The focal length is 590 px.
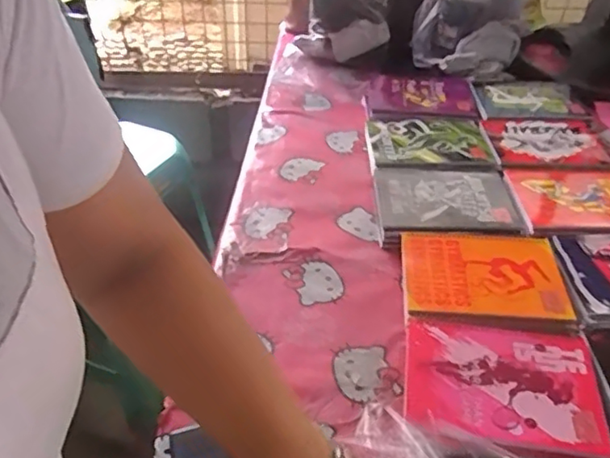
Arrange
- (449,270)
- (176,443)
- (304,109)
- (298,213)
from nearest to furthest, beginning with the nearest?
1. (176,443)
2. (449,270)
3. (298,213)
4. (304,109)

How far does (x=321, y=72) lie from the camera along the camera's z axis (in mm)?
1256

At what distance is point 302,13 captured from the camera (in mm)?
1415

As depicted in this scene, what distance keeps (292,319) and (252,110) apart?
3.328 ft

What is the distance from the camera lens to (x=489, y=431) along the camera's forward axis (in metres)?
0.59

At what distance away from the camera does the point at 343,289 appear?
783 millimetres

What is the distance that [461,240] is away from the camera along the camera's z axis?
31.18 inches

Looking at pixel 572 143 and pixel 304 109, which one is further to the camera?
pixel 304 109

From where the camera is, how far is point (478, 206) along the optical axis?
0.86 meters

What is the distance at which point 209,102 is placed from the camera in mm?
1647

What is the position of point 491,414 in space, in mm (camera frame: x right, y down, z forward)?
(189, 188, 601)

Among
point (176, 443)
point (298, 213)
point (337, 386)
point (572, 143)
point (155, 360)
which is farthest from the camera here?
point (572, 143)

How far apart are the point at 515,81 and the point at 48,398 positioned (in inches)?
43.85

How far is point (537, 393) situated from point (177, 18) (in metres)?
1.32

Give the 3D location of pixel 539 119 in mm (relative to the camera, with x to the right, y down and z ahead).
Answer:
(415, -194, 1052)

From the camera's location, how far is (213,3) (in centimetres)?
152.1

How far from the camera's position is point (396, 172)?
93.0 centimetres

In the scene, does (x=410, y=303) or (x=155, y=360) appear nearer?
(x=155, y=360)

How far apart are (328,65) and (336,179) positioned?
0.41 meters

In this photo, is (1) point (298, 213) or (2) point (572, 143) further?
(2) point (572, 143)

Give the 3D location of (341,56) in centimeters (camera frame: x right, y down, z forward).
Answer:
(7.9, -37.4, 128.3)

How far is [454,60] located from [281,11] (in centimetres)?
49.3

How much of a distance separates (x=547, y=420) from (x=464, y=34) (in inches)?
36.32
